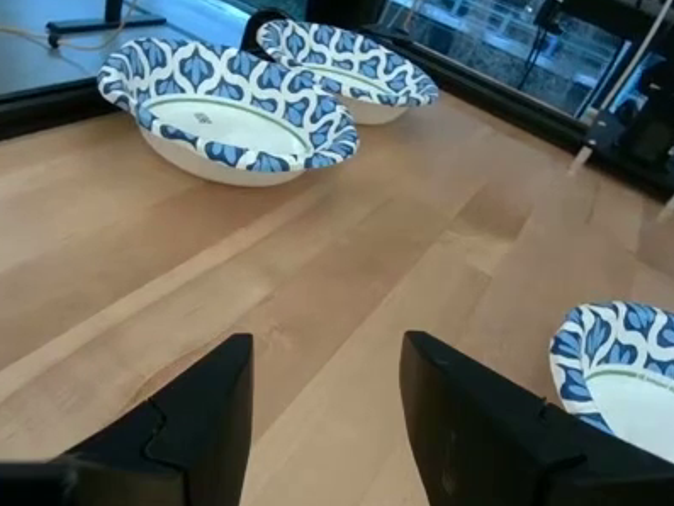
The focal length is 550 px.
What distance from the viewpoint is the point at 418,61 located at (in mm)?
737

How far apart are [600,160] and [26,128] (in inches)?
23.71

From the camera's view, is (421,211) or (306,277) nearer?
(306,277)

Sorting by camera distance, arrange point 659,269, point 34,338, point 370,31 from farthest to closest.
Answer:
point 370,31 > point 659,269 > point 34,338

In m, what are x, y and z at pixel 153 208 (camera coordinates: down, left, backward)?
(-0.026, 0.107, -0.312)

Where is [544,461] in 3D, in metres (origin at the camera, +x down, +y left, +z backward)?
(0.023, -0.022, -0.062)

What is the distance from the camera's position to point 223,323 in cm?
26.0

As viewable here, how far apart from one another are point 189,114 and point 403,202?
0.176 m

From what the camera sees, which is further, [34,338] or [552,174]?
[552,174]

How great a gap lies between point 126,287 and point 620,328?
0.865 feet

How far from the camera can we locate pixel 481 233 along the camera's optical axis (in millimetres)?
433

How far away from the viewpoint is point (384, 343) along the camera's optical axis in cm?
29.0

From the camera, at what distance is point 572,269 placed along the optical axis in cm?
44.0

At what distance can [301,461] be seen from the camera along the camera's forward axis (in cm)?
21.7

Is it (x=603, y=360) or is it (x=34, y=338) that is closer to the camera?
(x=34, y=338)

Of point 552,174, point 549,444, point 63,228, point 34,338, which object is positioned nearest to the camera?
point 549,444

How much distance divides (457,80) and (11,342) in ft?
2.089

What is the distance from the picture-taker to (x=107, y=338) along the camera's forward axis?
0.748 ft

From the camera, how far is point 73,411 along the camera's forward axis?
19.7 centimetres

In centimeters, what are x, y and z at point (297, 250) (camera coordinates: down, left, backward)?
(-0.1, 2.4, -32.9)

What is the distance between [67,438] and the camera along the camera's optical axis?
18.8 centimetres

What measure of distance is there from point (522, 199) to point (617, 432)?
26.3cm

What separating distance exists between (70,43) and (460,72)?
2.284 meters
